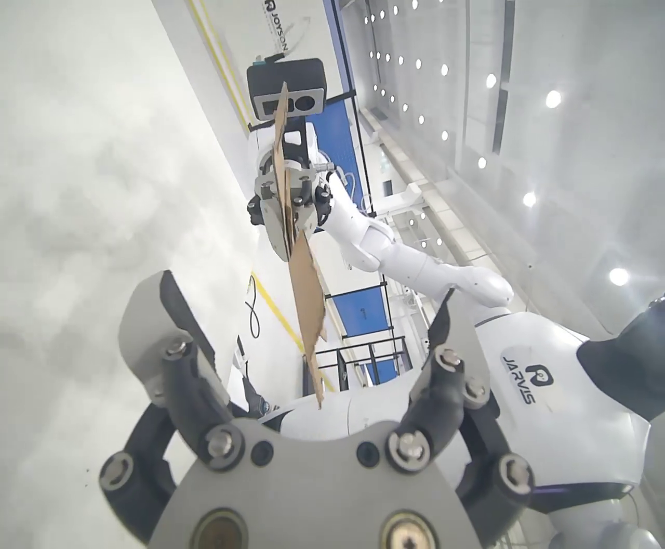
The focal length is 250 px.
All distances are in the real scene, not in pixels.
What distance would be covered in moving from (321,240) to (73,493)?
12.497 feet

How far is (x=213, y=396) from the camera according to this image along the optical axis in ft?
0.23

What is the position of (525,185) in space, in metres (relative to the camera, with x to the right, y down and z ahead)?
(3.298, -1.483, 3.766)

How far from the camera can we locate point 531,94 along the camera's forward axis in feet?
10.45

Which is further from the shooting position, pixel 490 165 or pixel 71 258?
pixel 490 165

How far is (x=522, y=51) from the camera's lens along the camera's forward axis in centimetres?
305.0

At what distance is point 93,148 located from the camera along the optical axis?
0.26m

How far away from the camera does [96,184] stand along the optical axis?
0.834 feet

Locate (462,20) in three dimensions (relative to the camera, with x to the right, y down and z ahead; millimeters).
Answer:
(2396, -4269, 3706)

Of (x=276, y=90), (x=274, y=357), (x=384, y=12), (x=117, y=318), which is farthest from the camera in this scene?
(x=384, y=12)

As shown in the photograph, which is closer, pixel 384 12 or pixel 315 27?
pixel 315 27

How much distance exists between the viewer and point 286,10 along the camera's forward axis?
1.99 meters

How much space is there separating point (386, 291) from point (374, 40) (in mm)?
5756

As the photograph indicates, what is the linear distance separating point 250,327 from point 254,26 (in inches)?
103.29

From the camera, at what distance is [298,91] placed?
205mm

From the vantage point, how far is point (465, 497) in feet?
0.20

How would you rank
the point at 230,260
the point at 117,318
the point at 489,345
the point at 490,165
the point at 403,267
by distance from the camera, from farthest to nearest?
1. the point at 490,165
2. the point at 403,267
3. the point at 230,260
4. the point at 489,345
5. the point at 117,318

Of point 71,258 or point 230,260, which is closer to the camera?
point 71,258

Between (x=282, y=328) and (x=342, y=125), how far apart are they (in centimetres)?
223.6

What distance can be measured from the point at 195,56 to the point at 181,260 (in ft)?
7.84

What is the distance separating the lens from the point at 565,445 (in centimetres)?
28.9

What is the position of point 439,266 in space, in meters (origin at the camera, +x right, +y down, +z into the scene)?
(0.288, -0.029, 0.582)

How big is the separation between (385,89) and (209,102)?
19.762 ft
